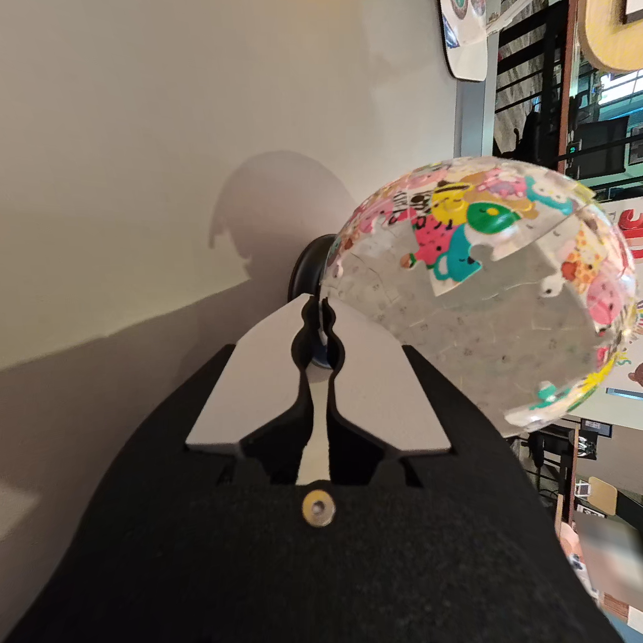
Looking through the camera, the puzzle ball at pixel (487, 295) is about 7.7 centimetres away.
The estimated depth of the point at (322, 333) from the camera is 13.8 centimetres.
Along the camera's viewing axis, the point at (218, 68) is 11.8 centimetres out.
